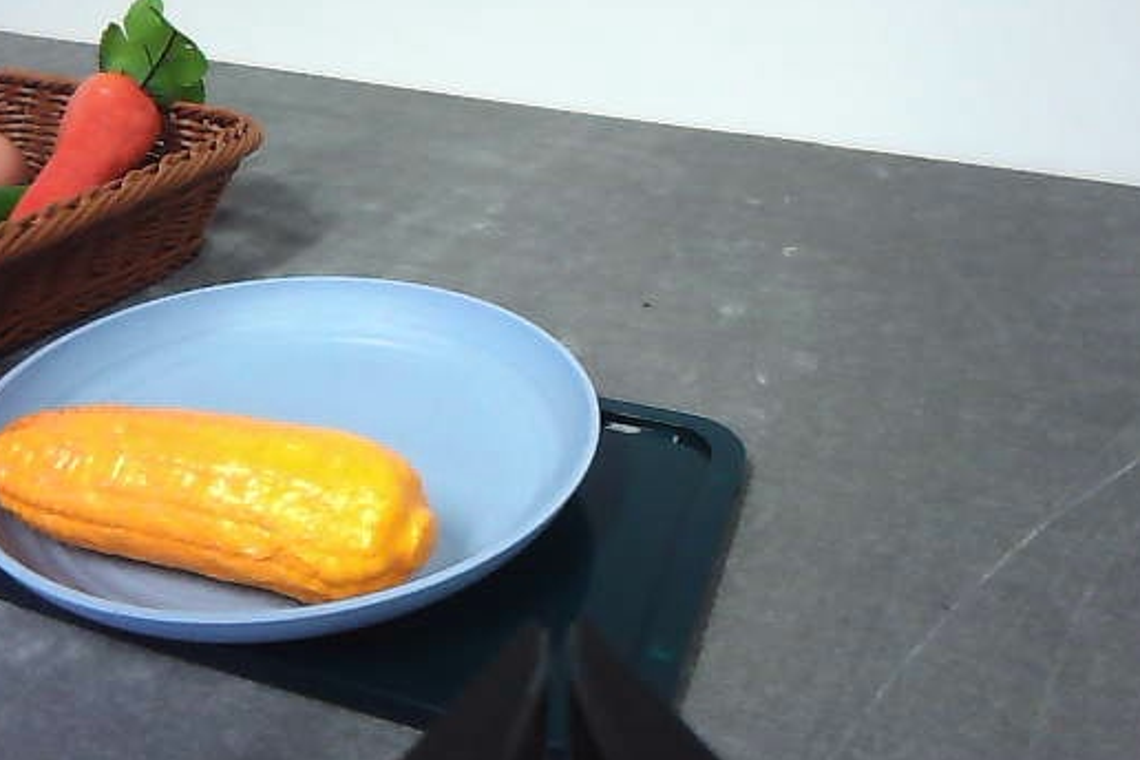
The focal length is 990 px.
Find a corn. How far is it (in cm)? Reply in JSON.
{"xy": [305, 513], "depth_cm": 26.1}
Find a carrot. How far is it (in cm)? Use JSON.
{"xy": [153, 67], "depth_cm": 47.9}
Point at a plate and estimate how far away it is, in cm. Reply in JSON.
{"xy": [425, 370], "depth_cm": 39.0}
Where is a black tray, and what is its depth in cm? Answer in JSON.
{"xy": [626, 560], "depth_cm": 31.2}
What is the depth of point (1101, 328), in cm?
46.9
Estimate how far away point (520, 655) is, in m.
0.109
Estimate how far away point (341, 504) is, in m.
0.261
